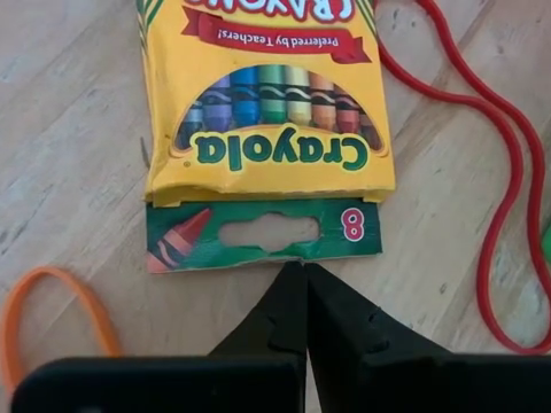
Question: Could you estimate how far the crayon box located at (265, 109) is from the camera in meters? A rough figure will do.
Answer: roughly 0.09 m

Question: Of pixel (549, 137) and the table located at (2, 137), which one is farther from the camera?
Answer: pixel (549, 137)

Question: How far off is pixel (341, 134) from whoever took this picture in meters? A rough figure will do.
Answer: roughly 0.10 m

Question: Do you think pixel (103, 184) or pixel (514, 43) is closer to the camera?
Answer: pixel (103, 184)

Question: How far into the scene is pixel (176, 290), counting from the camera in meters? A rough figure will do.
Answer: roughly 0.10 m

